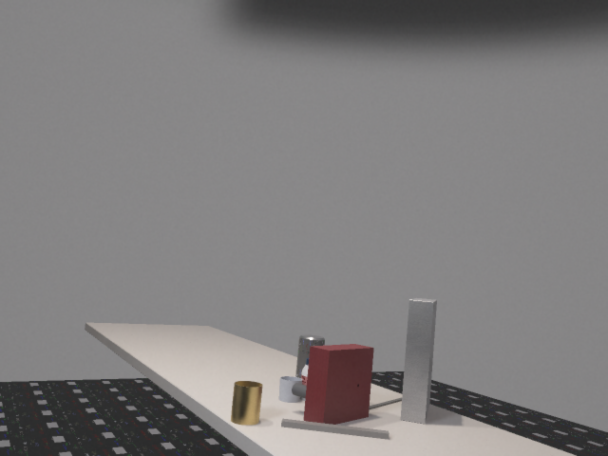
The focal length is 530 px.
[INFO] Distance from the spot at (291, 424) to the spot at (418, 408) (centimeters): 28.1
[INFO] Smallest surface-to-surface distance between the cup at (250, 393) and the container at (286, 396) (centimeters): 15.4
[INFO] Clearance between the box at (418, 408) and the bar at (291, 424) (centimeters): 13.0
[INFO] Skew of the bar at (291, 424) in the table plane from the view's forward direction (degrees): 85
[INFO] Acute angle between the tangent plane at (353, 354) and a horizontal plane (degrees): 90
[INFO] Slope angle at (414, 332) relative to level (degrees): 90
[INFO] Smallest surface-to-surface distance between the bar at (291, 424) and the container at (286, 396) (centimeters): 16.4
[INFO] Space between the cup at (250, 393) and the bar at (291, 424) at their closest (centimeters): 4.2
